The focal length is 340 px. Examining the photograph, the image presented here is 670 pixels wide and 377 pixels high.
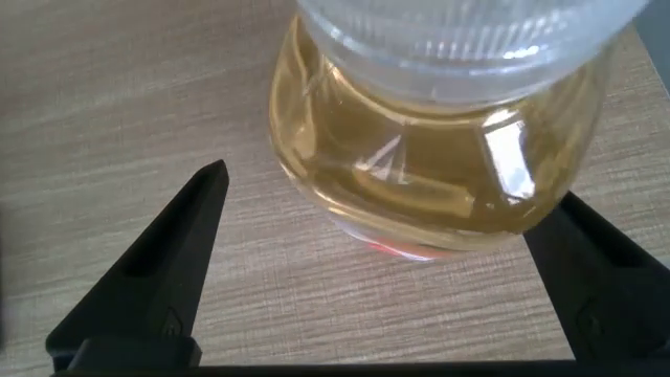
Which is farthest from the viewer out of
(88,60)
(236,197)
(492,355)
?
(88,60)

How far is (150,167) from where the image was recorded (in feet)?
0.727

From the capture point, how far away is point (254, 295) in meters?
0.188

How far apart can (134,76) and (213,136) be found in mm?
84

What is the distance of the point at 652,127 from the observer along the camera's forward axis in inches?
6.97

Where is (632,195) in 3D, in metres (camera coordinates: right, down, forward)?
(0.150, 0.004, 0.170)

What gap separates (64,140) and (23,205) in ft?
0.167

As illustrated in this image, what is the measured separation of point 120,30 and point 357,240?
23.8 cm

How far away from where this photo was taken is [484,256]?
0.572 feet

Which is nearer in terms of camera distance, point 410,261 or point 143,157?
point 410,261

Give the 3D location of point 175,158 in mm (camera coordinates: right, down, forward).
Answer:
(-102, -18, 220)

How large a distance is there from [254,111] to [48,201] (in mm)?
154

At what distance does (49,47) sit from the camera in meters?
0.267

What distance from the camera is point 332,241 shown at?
18.9cm

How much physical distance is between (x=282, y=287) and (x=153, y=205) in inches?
3.89

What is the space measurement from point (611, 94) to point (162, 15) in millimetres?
298

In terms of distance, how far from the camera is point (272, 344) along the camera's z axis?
7.10 inches

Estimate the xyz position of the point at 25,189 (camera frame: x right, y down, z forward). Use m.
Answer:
(-0.213, 0.002, 0.235)

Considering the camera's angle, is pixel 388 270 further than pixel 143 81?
No

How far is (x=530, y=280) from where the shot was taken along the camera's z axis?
0.168 m

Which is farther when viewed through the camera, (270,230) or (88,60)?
(88,60)

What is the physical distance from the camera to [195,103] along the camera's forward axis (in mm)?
229

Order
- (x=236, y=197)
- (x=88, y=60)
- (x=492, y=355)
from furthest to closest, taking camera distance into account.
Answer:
(x=88, y=60) → (x=236, y=197) → (x=492, y=355)
